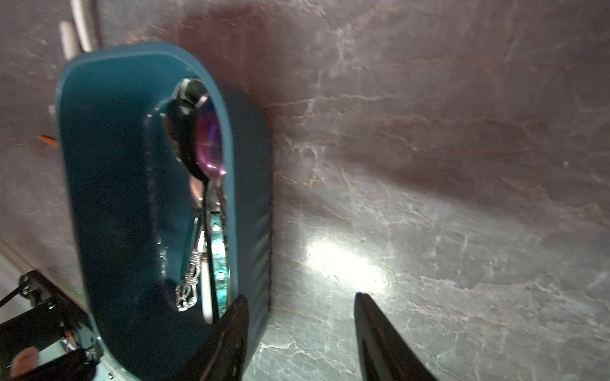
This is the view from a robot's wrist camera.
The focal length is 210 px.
Operator: How far off is the point at (527,283) from whoever took this picture, in centimetres?
Robot: approx. 13 cm
Operator: How far from the camera would you say the point at (87,169) is, in centimetres?
Robot: approx. 18 cm
Operator: Find the depth of the point at (259,350). Use centimetres.
Robot: approx. 22 cm
Operator: Which would the camera see as farther away: the point at (484,253) or the point at (553,92)?
Robot: the point at (484,253)
Operator: Can you tell how far the point at (516,44) is from the camera, in centimetres?
Robot: approx. 11 cm
Operator: How far apart are the point at (484,253) and the point at (527,283) in real space, point to point, in centimetres?
Robot: approx. 3 cm
Operator: What's the depth to the point at (173,276), in centimetres?
Robot: approx. 24 cm
